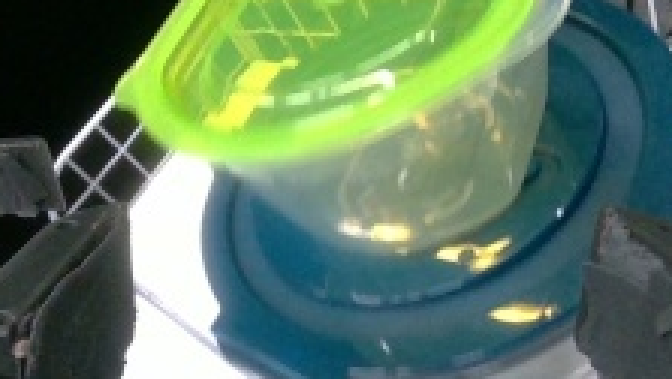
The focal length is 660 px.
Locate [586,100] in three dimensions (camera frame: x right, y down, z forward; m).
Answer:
(0.068, -0.024, 0.184)

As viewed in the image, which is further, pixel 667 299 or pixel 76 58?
pixel 76 58

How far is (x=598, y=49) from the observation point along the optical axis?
19.7cm

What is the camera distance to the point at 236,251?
0.203 metres

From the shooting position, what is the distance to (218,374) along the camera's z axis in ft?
1.703

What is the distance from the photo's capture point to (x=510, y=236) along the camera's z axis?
16.6 centimetres

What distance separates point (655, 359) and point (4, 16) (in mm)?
1171

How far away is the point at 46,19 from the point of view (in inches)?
43.47

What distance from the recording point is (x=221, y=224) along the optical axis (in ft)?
0.699

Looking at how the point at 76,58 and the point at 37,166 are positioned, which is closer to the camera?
the point at 37,166

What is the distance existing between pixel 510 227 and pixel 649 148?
3.9cm

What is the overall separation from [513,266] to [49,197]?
144 millimetres

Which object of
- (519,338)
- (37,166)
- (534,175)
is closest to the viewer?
(519,338)

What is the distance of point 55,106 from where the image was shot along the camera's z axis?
1.145m

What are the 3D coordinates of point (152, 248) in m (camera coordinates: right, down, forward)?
(-0.190, 0.061, 0.661)

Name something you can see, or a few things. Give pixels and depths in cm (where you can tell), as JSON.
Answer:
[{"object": "blue lid", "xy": [468, 293], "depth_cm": 16.1}, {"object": "tub", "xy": [378, 67]}]

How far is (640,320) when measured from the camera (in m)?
0.088
